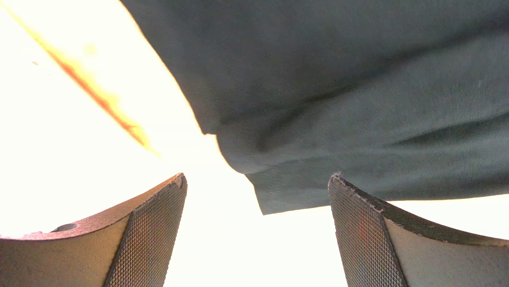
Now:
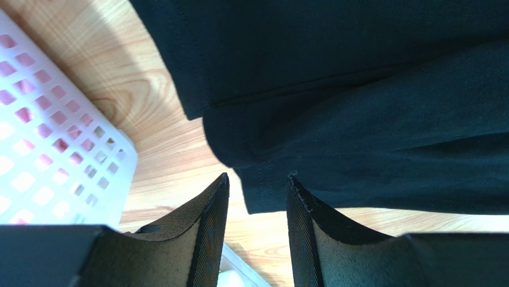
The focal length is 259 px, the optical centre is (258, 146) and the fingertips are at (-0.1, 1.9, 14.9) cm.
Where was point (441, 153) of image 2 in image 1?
[420, 146]
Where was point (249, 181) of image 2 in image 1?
[259, 185]
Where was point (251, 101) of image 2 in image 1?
[254, 118]
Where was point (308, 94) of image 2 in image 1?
[298, 109]
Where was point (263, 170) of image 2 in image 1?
[270, 174]
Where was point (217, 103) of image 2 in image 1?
[226, 121]
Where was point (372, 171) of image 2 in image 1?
[365, 167]
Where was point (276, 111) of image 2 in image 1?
[273, 124]
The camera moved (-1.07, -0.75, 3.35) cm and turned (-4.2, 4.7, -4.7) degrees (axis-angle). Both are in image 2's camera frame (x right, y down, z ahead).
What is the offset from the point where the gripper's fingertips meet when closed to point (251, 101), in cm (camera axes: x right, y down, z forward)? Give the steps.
Same point in image 1: (254, 118)
Lens distortion: small
With the camera's turn undone = (254, 118) rotated by (4.2, -4.7, 4.7) degrees = (236, 97)
Disparity in x = 236 - 251 = -15 px
Pixels from centre = 236 - 258 = -22 px
Depth = (focal length × move right - pixels from centre × move ahead) / disparity = (259 × (-1.07) - (-22) × 3.35) / (-15) = (-277.13 - (-73.7)) / (-15) = -203.43 / (-15) = 13.6 cm
Right of the camera = (x - centre x) × depth / focal length = (251 - 258) × 13.6 / 259 = -0.4 cm
Down from the camera = (y - centre y) × depth / focal length = (101 - 146) × 13.6 / 259 = -2.4 cm
Offset = (right, down, depth) - fingertips = (-0.4, -2.4, 13.6) - (-0.1, 1.9, 14.9) = (-0.3, -4.3, -1.3) cm
Between the fingers? no
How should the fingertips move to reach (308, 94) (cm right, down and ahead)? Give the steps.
Same point in image 1: (298, 109)
Lens distortion: small
With the camera's turn undone = (298, 109) rotated by (4.2, -4.7, 4.7) degrees = (281, 92)
Disparity in x = 281 - 308 = -27 px
Pixels from centre = 281 - 258 = 23 px
Depth = (focal length × move right - pixels from centre × move ahead) / disparity = (259 × (-1.07) - 23 × 3.35) / (-27) = (-277.13 - 77.05) / (-27) = -354.18 / (-27) = 13.1 cm
Right of the camera = (x - centre x) × depth / focal length = (308 - 258) × 13.1 / 259 = 2.5 cm
Down from the camera = (y - centre y) × depth / focal length = (94 - 146) × 13.1 / 259 = -2.6 cm
Offset = (right, down, depth) - fingertips = (2.5, -2.6, 13.1) - (-0.1, 1.9, 14.9) = (2.6, -4.5, -1.8) cm
Between the fingers? no
